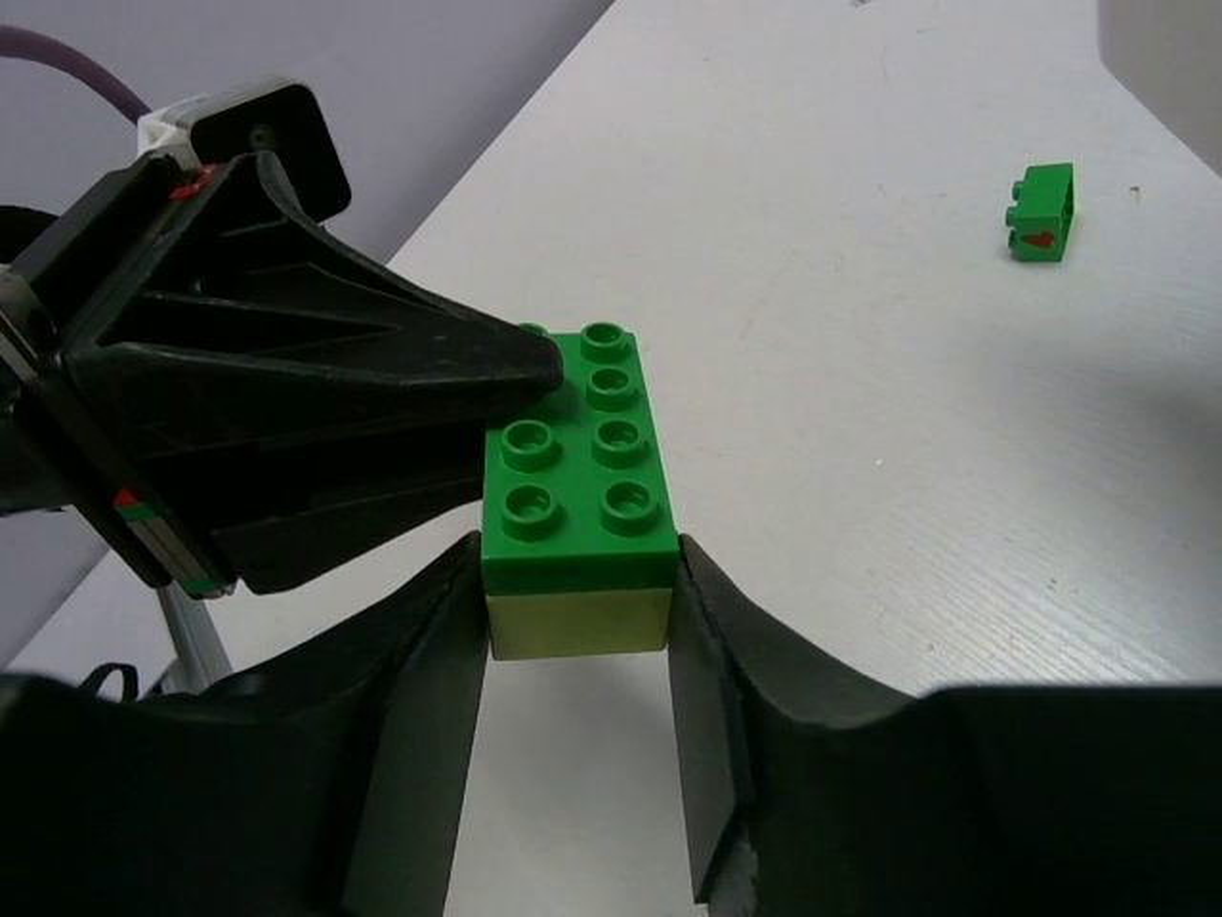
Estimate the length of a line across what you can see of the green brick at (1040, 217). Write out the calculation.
True size ≈ 4.3 cm
Edge pixels: (1040, 167), (1040, 260)
Size in the image = 260 - 167 = 93 px
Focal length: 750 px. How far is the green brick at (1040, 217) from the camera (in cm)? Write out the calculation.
Distance from the camera = focal length * true size / size in the image = 750 * 4.3 / 93 = 34.7 cm
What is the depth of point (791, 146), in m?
0.48
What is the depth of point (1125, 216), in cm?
34.8
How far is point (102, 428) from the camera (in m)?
0.13
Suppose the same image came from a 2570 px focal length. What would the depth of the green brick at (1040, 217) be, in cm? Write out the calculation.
Distance from the camera = focal length * true size / size in the image = 2570 * 4.3 / 93 = 118.8 cm
